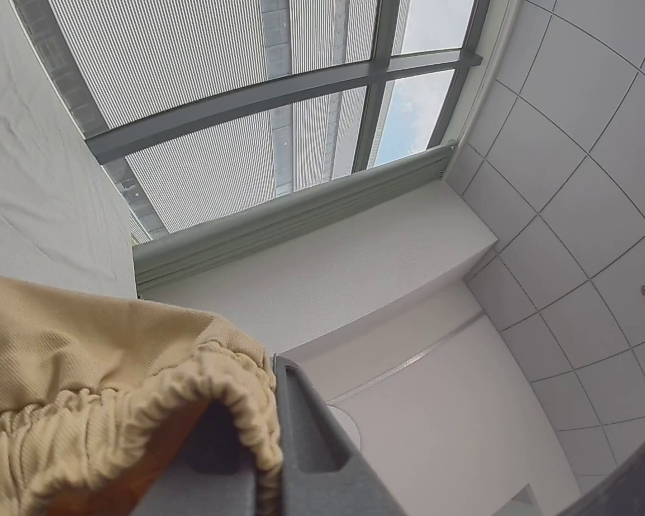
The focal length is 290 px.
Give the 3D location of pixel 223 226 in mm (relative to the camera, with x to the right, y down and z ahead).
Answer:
(-608, -191, 1709)

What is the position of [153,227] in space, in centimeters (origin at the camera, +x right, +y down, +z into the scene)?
(-101.6, -16.2, 154.3)

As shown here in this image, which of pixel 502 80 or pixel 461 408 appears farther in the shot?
pixel 461 408

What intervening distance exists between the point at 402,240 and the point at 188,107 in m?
1.808

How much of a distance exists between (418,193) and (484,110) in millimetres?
893

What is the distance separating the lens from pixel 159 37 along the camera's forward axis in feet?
2.672

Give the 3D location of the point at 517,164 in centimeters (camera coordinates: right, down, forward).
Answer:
(150.0, -63.6, 194.7)

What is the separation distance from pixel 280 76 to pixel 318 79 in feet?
0.672

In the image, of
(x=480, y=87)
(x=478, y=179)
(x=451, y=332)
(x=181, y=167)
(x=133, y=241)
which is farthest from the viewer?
(x=451, y=332)

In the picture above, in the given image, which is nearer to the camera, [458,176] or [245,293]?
[245,293]

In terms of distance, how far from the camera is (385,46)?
4.536 feet

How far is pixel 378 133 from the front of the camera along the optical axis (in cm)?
192.2

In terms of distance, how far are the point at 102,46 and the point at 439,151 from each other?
2461 mm

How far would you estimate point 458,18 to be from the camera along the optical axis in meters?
1.481

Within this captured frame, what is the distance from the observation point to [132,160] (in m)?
1.126

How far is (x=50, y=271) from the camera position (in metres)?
0.510

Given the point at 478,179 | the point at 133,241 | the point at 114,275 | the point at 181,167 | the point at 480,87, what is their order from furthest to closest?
the point at 478,179, the point at 480,87, the point at 133,241, the point at 181,167, the point at 114,275

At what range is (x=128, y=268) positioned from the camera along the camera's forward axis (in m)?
1.064

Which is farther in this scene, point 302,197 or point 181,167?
point 302,197

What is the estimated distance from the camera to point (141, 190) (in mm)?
1293

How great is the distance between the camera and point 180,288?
1.873 meters

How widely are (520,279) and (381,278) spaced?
1328 mm

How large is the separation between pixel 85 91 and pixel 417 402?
3114 mm
